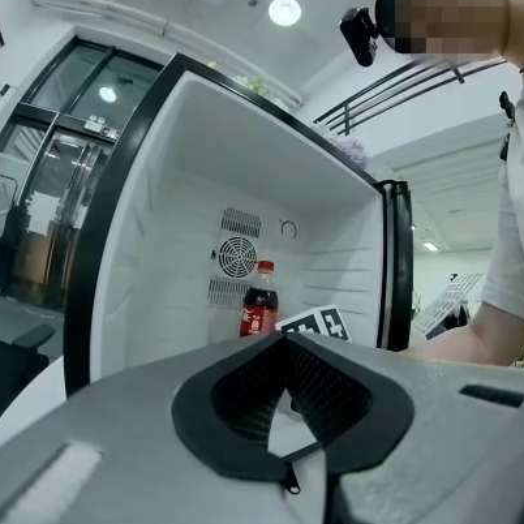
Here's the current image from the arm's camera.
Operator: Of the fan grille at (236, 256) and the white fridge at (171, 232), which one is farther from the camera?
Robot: the fan grille
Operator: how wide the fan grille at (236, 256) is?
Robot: 8 centimetres
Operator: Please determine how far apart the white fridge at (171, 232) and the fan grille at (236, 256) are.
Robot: 13 centimetres
